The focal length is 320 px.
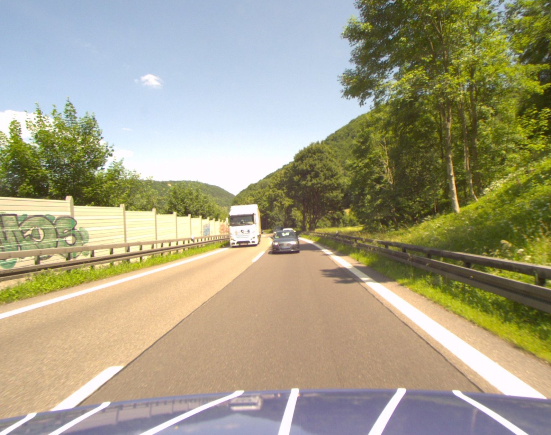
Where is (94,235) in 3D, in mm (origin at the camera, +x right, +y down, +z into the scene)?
(-8060, 874, 14719)

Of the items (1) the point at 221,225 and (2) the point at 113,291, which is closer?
(2) the point at 113,291

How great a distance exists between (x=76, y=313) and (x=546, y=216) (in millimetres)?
12265

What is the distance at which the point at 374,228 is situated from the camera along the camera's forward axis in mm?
40584

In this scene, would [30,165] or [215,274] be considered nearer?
[215,274]

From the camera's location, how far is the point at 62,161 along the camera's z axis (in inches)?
617

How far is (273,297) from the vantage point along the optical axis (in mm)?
7445

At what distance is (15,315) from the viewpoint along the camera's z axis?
283 inches

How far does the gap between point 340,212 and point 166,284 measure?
4202cm

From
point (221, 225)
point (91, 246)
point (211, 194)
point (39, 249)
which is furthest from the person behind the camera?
point (221, 225)

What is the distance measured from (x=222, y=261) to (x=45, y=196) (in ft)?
33.0

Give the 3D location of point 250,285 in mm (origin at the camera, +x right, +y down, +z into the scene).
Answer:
(-715, 2023, 9240)

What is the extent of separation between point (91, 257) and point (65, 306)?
4899 millimetres

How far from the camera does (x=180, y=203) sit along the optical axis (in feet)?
123

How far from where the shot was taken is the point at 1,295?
8.56 m

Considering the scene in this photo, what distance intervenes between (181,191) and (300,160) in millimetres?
21898

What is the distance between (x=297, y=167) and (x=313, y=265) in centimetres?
3964

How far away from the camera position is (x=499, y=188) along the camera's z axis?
59.3ft

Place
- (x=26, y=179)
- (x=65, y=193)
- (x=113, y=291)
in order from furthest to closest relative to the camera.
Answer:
(x=65, y=193)
(x=26, y=179)
(x=113, y=291)

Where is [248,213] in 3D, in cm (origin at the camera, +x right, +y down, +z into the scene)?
(-238, -30, 2950)

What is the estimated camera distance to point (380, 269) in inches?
409

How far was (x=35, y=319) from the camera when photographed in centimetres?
675

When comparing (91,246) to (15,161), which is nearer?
(91,246)
